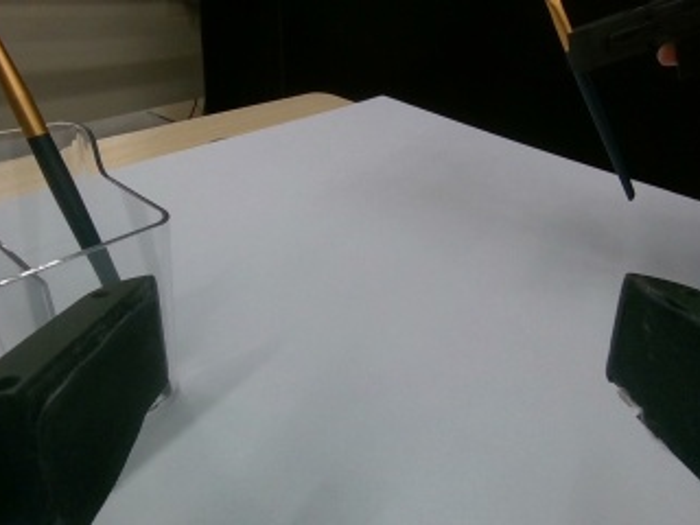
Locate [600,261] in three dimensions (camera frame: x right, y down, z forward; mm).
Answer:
(186, -1, 355)

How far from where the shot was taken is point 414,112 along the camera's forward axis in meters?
0.60

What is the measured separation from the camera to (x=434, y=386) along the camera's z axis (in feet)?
0.75

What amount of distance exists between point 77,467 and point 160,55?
1.86m

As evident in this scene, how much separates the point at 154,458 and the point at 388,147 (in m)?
0.38

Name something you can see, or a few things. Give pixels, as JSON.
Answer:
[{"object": "holder", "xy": [132, 226]}]

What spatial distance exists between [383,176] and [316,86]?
115.5 cm

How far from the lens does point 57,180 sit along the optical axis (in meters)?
0.16

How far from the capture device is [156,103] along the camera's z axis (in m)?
1.71

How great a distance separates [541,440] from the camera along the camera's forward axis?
0.21 meters

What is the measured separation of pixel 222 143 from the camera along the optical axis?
1.405ft

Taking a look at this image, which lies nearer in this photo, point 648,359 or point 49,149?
point 648,359

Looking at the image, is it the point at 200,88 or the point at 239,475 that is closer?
the point at 239,475

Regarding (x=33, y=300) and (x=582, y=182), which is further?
(x=582, y=182)

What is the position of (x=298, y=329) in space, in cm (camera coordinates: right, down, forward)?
(-2.7, 3.5, 24.7)

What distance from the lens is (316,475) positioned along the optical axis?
0.18 meters

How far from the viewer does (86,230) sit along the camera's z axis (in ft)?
0.55

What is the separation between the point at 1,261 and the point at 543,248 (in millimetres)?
332
